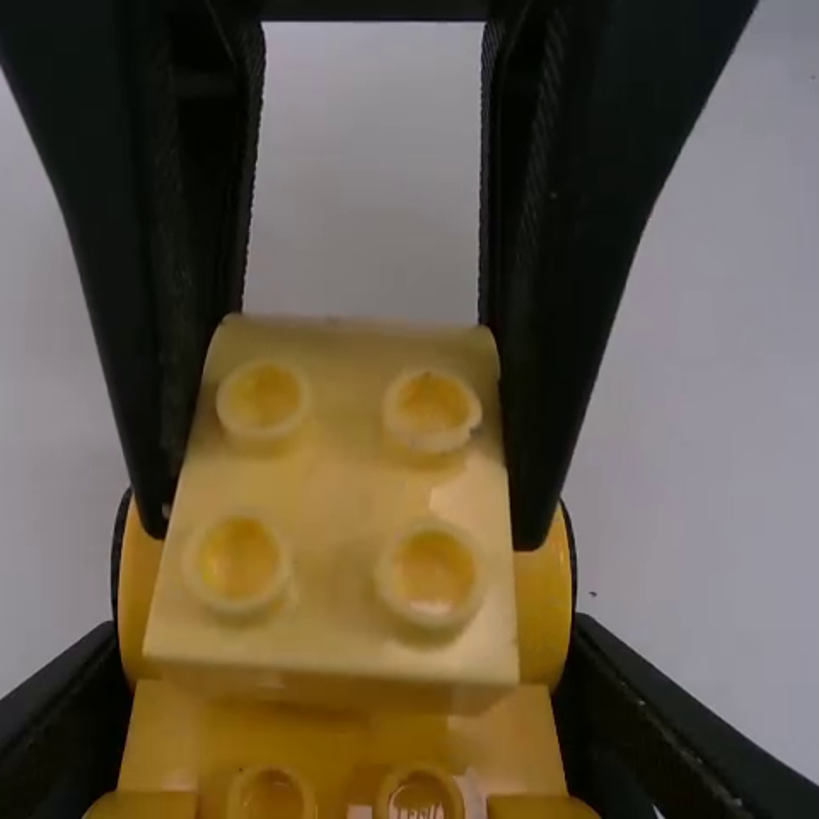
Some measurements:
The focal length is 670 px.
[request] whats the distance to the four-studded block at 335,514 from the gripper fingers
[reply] about 3.6 centimetres
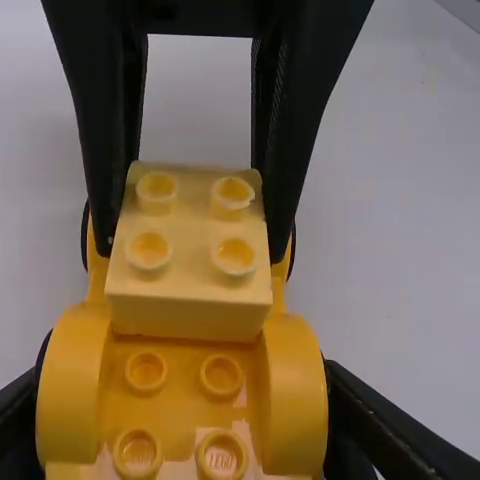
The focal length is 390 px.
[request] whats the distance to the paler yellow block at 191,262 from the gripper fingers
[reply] about 3.4 centimetres
